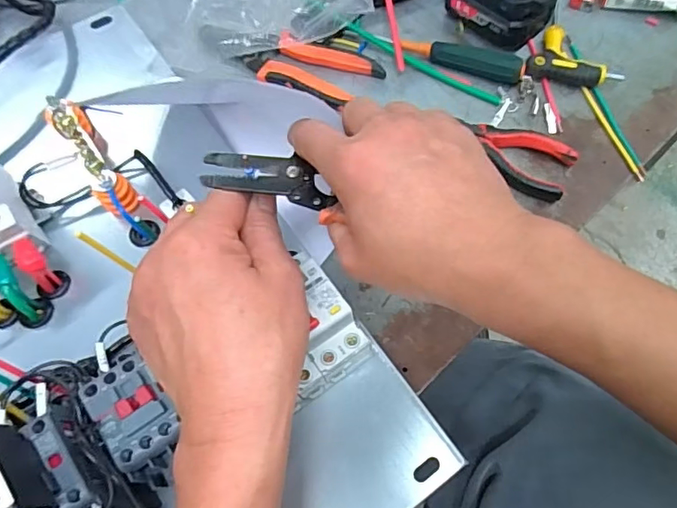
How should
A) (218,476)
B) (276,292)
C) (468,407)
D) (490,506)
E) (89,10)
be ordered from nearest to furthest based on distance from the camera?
(218,476), (276,292), (490,506), (468,407), (89,10)

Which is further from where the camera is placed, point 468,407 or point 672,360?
point 468,407

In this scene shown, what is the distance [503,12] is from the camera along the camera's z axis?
0.450m

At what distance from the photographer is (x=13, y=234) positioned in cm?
38.3

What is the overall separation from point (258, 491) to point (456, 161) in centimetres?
18.0

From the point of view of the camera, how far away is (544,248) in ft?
0.738

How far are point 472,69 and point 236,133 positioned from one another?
219mm

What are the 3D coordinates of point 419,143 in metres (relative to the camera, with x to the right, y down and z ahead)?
(0.041, -0.054, 0.250)

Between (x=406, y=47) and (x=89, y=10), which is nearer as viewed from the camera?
(x=406, y=47)

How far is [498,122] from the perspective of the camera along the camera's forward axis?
1.477ft

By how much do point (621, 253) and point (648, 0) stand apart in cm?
68.3

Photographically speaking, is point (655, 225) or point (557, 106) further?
point (655, 225)

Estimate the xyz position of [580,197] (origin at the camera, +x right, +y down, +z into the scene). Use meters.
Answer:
(0.207, -0.049, 0.414)

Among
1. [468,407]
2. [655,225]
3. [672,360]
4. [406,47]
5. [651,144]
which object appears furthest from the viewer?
[655,225]

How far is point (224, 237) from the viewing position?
262 millimetres

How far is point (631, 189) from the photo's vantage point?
1080 millimetres

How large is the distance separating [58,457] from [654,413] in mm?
295

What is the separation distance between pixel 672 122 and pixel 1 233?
54.4cm

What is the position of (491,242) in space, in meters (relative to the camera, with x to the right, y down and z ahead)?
(0.071, -0.005, 0.228)

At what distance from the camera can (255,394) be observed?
0.241 m

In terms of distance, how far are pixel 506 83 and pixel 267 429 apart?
377 millimetres

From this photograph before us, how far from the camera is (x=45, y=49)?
1.667ft

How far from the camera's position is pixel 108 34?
502 mm
